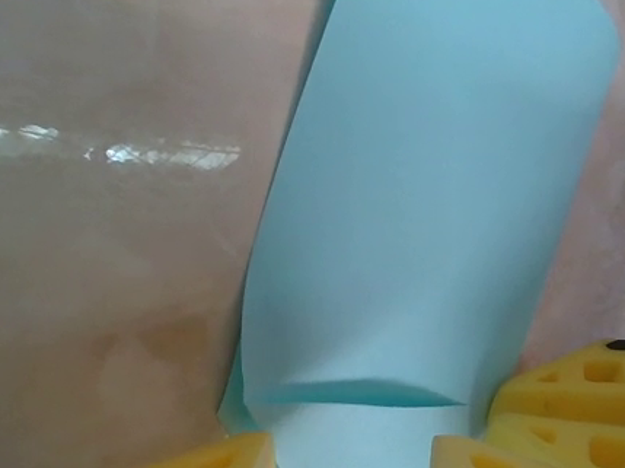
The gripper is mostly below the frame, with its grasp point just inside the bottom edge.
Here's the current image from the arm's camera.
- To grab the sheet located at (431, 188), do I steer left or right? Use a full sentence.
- Compared with the jaws, the sheet located at (431, 188) is off to the right.
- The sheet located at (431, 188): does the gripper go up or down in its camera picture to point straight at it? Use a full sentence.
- For the jaws to point directly at the sheet located at (431, 188), the camera frame direction is up.
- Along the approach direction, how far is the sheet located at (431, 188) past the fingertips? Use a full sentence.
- Looking down the gripper's axis, the fingertips are behind the sheet located at (431, 188) by 4 cm.
